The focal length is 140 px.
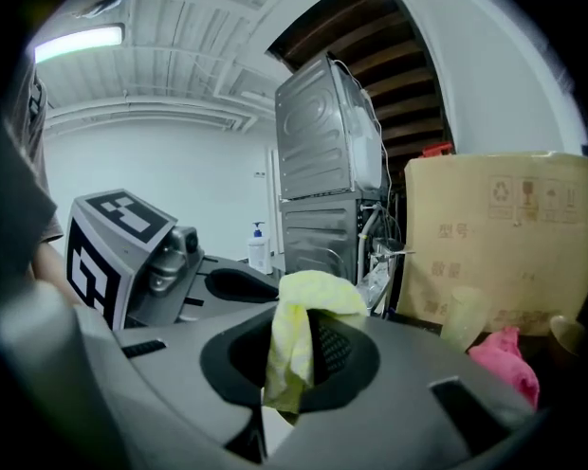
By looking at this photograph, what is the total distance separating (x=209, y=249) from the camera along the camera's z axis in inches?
74.51

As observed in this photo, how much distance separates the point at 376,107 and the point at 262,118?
1.749m

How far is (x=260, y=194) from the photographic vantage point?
2319mm

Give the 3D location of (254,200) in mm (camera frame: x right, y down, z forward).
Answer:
(-648, -569, 2266)

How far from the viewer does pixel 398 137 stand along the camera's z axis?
3.928 ft

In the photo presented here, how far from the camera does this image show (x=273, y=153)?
92.57 inches

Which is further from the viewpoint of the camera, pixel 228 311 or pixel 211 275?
pixel 211 275

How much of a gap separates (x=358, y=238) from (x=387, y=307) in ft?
1.221

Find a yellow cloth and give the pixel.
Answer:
[296, 325]

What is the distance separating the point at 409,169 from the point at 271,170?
2464mm

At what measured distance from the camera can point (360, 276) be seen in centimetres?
57.9

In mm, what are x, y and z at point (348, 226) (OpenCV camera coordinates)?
(230, -33, 581)

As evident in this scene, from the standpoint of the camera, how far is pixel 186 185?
1.602 metres

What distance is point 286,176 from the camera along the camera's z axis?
799 millimetres

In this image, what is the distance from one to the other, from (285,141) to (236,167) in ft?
5.256

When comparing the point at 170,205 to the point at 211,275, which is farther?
the point at 170,205

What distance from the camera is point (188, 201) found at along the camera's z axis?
5.401 feet
